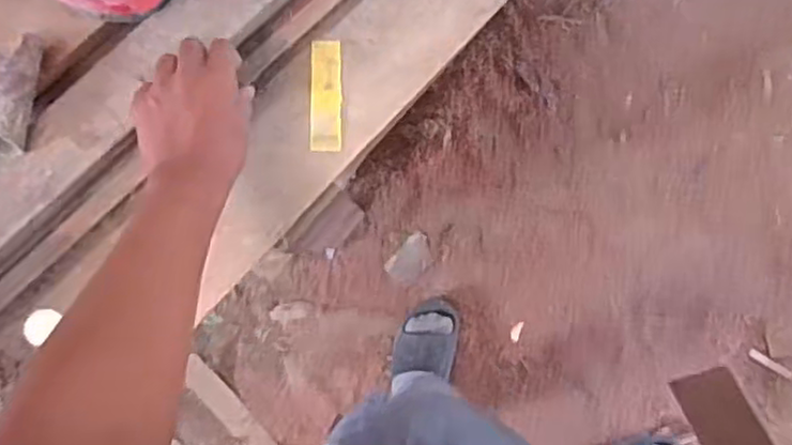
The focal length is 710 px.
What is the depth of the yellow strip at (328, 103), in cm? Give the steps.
Edges: (326, 40), (326, 152)
Actual size ~ 11.3 cm
Size in pixels = 152 - 40 = 112 px
Distance = focal length * actual size / size in pixels = 710 * 11.3 / 112 = 71.6 cm
